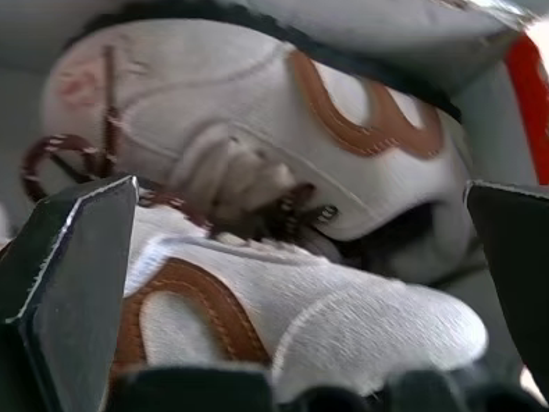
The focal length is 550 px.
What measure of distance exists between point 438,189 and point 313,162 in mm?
42

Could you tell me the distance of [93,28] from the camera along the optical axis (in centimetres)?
17.4

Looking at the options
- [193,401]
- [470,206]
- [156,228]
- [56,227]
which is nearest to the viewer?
[193,401]

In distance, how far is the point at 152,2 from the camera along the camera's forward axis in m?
0.169

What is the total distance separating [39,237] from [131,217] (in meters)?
0.030

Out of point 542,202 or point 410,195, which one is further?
point 410,195

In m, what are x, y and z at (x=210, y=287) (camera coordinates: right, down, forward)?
(-0.015, 0.019, 0.132)

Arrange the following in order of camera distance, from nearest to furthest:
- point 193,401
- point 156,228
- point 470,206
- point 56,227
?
1. point 193,401
2. point 56,227
3. point 470,206
4. point 156,228

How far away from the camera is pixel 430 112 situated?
18.9 cm

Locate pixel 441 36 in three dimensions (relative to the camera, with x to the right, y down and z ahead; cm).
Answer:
(5.8, -5.9, 18.8)

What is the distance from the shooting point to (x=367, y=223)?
0.581 ft

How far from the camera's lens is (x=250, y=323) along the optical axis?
130mm

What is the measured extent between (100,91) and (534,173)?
13.8 cm

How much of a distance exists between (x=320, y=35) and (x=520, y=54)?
0.070 metres

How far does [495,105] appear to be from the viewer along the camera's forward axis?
196 millimetres

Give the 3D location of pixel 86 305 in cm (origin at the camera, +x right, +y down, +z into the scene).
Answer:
(-2.5, 1.3, 7.4)

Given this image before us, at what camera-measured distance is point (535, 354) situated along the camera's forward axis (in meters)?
0.083

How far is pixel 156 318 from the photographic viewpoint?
0.417 ft

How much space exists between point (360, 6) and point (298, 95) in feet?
0.124

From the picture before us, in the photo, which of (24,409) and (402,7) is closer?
(24,409)

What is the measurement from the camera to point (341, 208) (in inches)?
6.93

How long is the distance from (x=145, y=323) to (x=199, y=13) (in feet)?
0.326

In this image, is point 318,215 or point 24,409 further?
point 318,215
